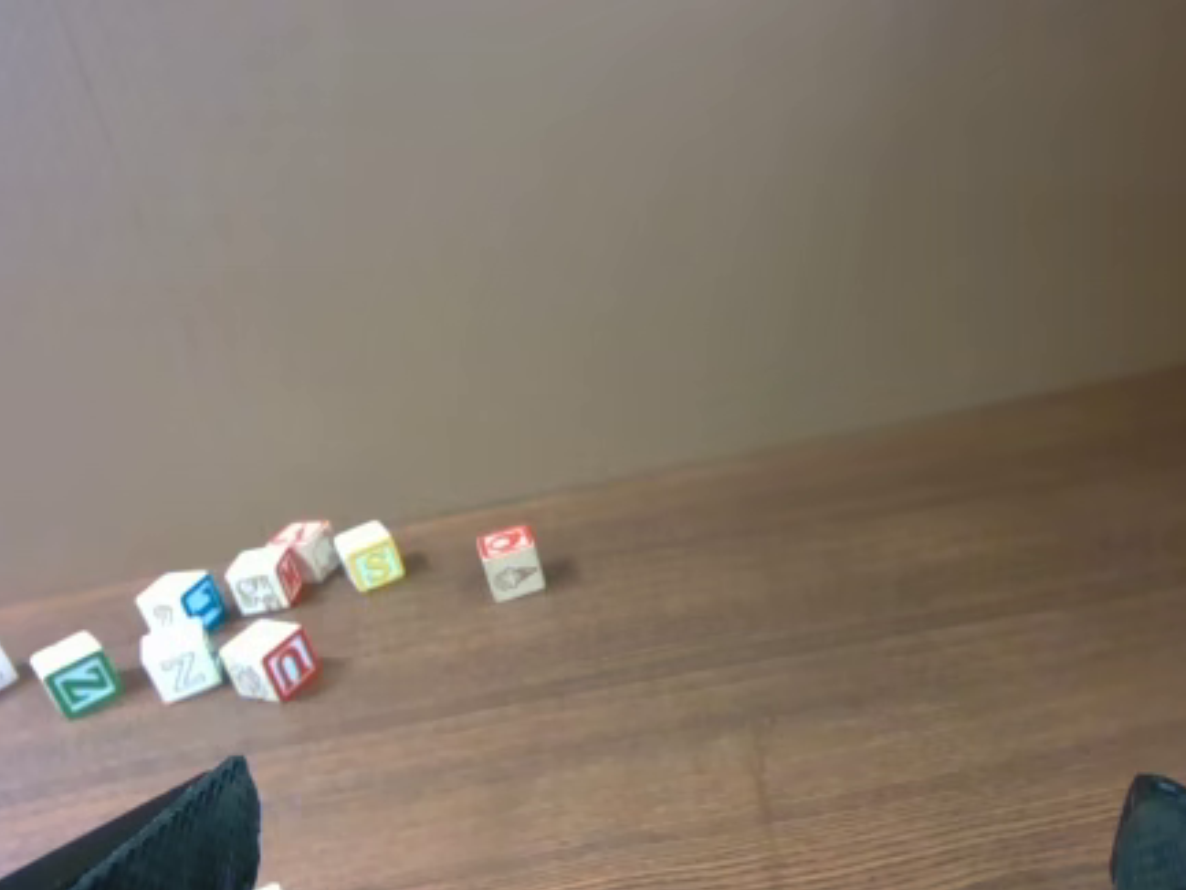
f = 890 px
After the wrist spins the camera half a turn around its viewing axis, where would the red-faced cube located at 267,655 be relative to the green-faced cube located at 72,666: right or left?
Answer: left
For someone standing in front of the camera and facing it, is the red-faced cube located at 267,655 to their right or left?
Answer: right
